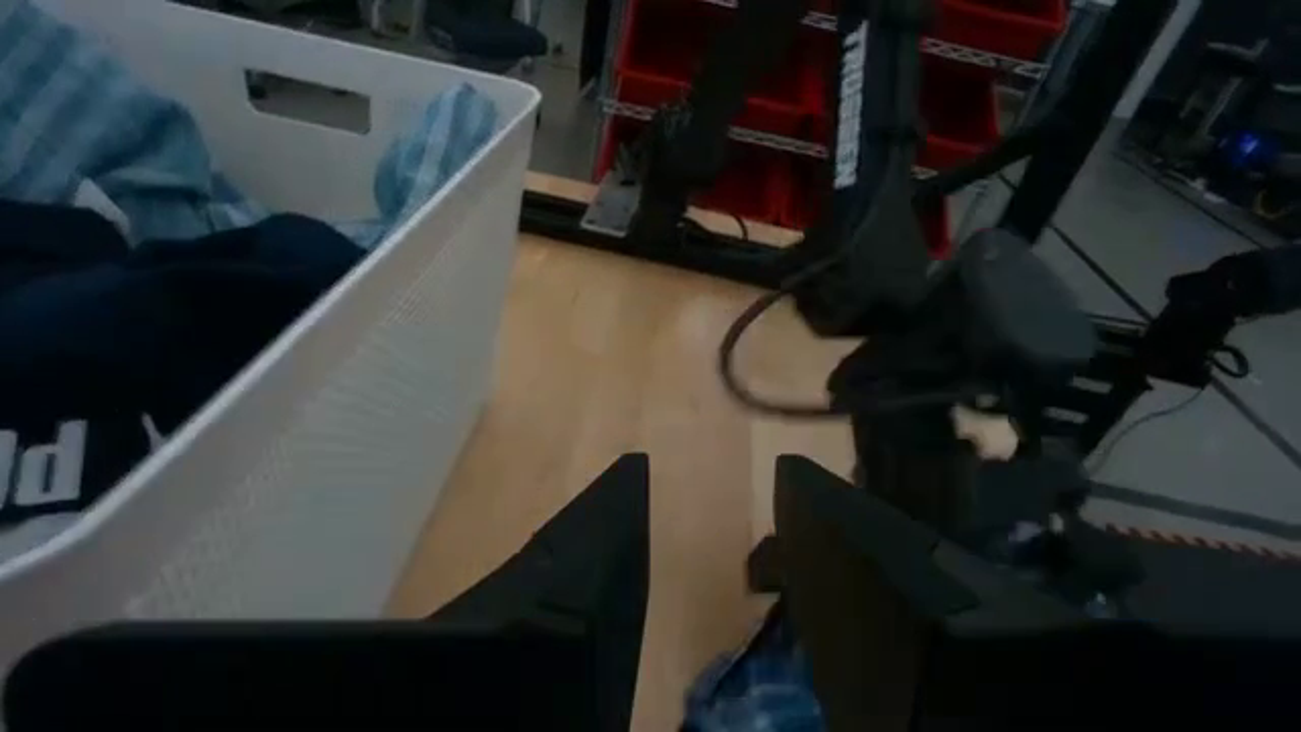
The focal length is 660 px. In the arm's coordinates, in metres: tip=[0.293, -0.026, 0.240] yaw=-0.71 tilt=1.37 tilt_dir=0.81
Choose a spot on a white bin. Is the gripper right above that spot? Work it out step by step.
White bin: pixel (348, 387)
Spot straight below the gripper: below the picture
Error right in the picture ~ -0.094 m
Error up in the picture ~ 0.085 m
Picture right, in the arm's axes = (cos(yaw), sin(yaw)) = (cos(-0.71), sin(-0.71)) = (0.758, -0.652)
Picture up, in the arm's axes = (-sin(yaw), cos(yaw)) = (0.652, 0.758)
Move = error right * picture right + error up * picture up = -0.094 * (0.758, -0.652) + 0.085 * (0.652, 0.758) = (-0.016, 0.126) m
Goal = tip + move = (0.293, -0.026) + (-0.016, 0.126) = (0.277, 0.100) m
Distance to move = sqrt((-0.016)**2 + 0.126**2) = 0.127 m
Lined up (within 0.02 m)? 0.127 >= 0.02, so no
